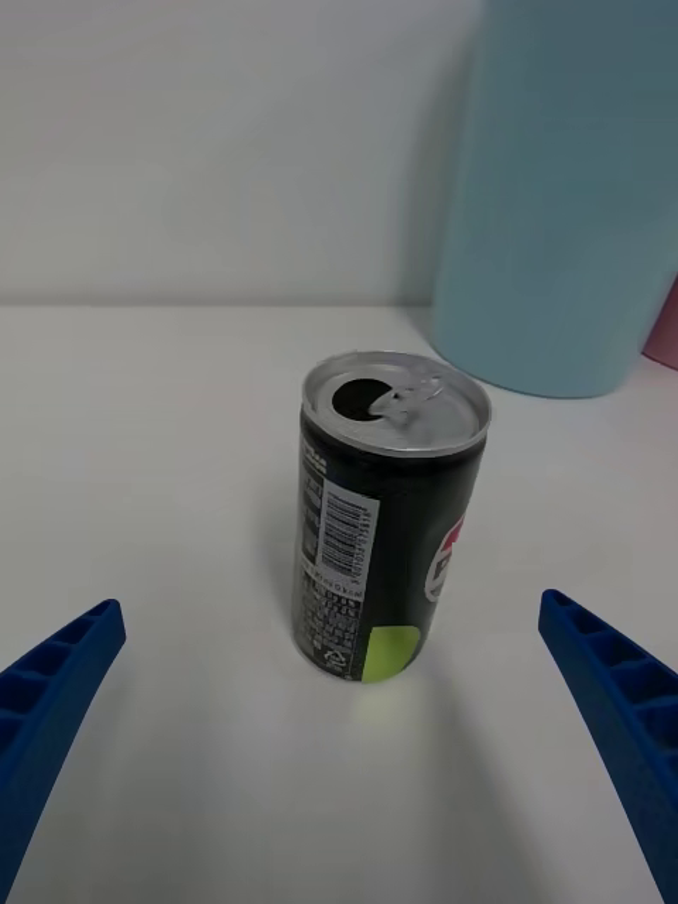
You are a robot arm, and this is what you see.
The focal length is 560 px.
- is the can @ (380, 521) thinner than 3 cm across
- no
